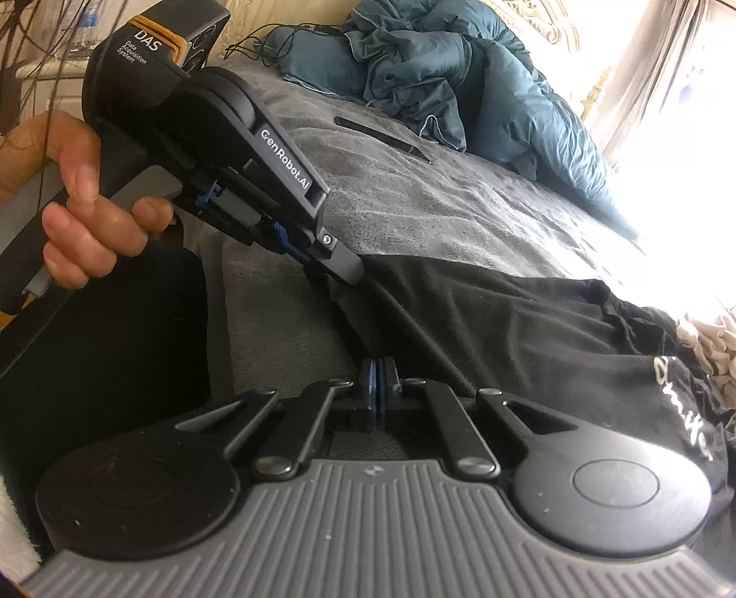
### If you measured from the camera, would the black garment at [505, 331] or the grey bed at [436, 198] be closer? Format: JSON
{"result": "black garment"}

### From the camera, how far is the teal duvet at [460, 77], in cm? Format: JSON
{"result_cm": 69.9}

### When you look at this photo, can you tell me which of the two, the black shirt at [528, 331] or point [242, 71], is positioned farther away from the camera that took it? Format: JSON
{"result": "point [242, 71]"}

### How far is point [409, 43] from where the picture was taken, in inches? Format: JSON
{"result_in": 24.3}

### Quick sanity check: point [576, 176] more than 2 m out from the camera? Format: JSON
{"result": false}

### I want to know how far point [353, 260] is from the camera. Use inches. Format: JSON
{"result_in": 8.2}

